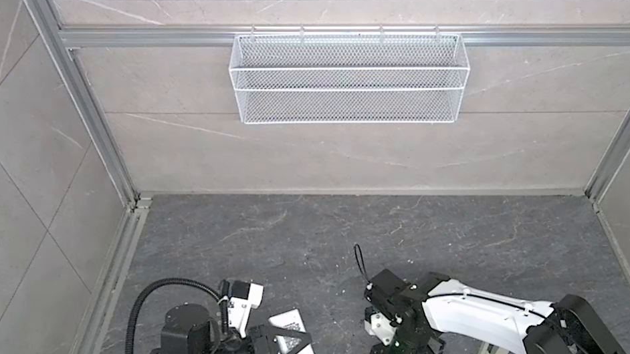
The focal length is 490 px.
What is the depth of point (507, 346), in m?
0.591
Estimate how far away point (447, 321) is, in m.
0.666
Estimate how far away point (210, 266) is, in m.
1.092
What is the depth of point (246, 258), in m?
1.098
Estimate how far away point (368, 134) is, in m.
1.136
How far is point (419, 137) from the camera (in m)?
1.140
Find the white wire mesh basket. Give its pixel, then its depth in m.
(267, 87), 0.952 m
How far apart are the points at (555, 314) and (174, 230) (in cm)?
88.7
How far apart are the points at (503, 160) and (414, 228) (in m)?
0.278
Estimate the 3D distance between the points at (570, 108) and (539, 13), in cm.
25.2
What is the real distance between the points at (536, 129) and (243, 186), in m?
0.725
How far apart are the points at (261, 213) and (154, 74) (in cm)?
38.5
